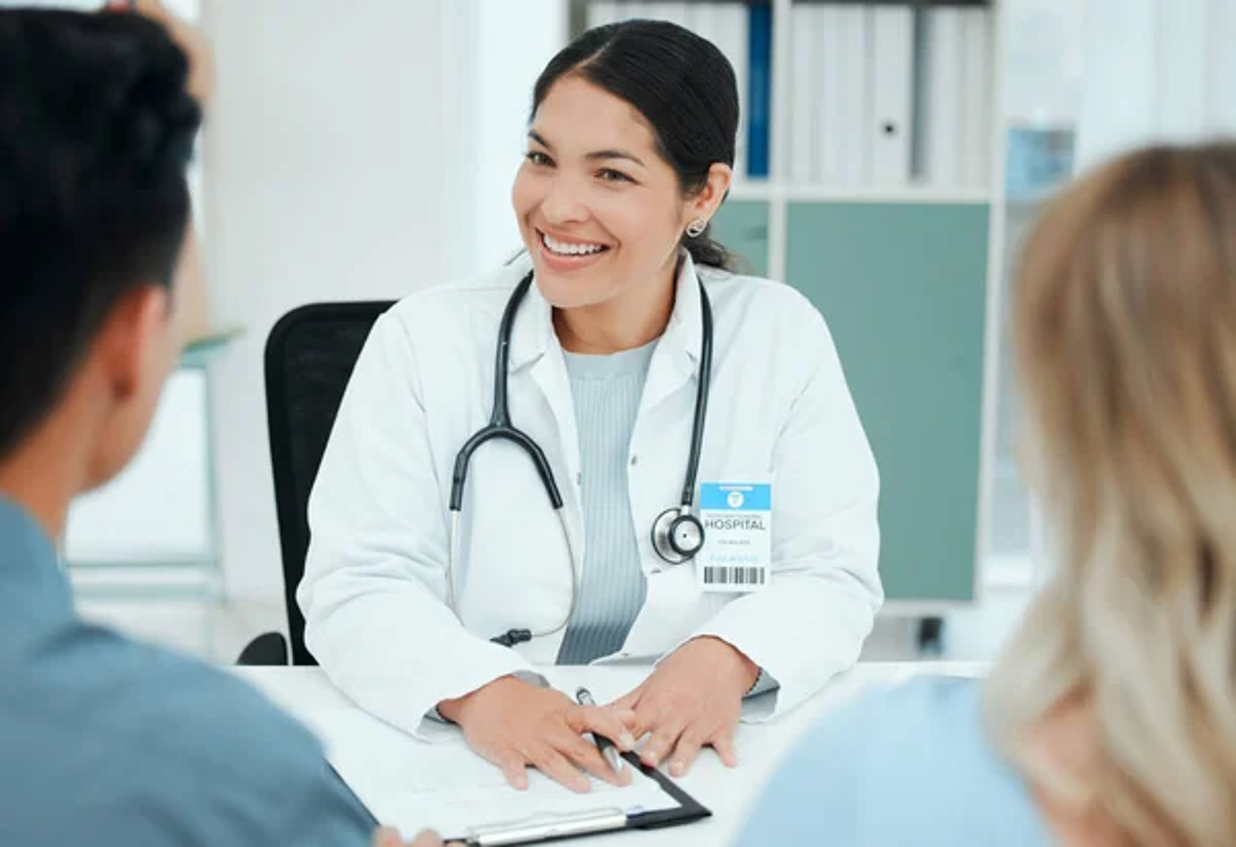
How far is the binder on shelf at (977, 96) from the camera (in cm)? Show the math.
Edges: (976, 7), (974, 188)
Actual size ≈ 39.2 cm
Size in the image = √((976 - 974)² + (188 - 7)²) = 181 px
Focal length ≈ 1380 px
Distance from the camera = focal length · actual size / size in the image = 1380 · 39.2 / 181 = 298.9 cm
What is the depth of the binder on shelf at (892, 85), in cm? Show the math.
Edges: (894, 7), (890, 186)
Actual size ≈ 38.5 cm
Size in the image = √((894 - 890)² + (186 - 7)²) = 179 px
Distance from the camera = focal length · actual size / size in the image = 1380 · 38.5 / 179 = 296.8 cm
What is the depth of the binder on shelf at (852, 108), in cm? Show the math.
Edges: (854, 7), (853, 186)
Actual size ≈ 38.7 cm
Size in the image = √((854 - 853)² + (186 - 7)²) = 179 px
Distance from the camera = focal length · actual size / size in the image = 1380 · 38.7 / 179 = 298.4 cm
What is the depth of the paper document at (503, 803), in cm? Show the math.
Edges: (360, 801), (673, 805)
Actual size ≈ 25.4 cm
Size in the image = √((673 - 360)² + (805 - 801)²) = 313 px
Distance from the camera = focal length · actual size / size in the image = 1380 · 25.4 / 313 = 112.0 cm
